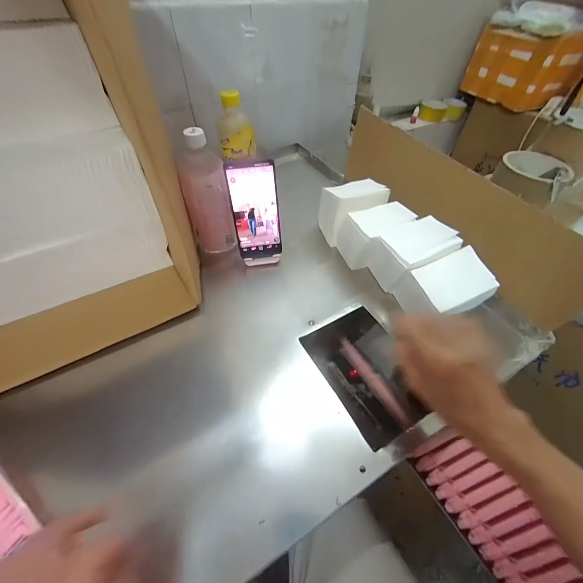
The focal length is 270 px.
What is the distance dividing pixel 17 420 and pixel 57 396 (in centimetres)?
6.6

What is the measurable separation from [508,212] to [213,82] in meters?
0.604

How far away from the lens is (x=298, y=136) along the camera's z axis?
0.740 metres

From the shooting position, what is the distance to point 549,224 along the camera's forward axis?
13.18 inches

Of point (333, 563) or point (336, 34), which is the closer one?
point (333, 563)

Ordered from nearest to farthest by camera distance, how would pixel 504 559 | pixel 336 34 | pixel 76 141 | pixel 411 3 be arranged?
pixel 504 559 → pixel 76 141 → pixel 336 34 → pixel 411 3

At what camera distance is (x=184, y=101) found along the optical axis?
0.564 meters

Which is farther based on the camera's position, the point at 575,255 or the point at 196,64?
the point at 196,64

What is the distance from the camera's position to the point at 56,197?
1.239ft

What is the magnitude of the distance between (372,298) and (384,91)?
41.68 inches

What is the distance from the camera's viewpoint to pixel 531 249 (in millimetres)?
364

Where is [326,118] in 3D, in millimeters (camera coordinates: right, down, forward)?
(97, -480, 756)

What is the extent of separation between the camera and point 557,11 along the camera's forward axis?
0.712 meters

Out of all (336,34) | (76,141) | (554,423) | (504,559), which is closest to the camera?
(504,559)

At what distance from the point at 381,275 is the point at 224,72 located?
0.536m

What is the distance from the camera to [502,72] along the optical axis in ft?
2.793

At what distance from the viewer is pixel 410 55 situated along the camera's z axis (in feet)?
3.302

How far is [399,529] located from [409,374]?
2.644 ft

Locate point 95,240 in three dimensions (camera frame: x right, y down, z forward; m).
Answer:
(-0.311, -0.081, 0.431)

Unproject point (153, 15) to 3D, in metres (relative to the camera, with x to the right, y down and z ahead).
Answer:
(-0.234, -0.470, 0.463)

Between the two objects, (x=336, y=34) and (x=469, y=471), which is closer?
(x=469, y=471)

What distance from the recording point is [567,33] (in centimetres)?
72.6

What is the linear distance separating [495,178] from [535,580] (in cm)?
54.1
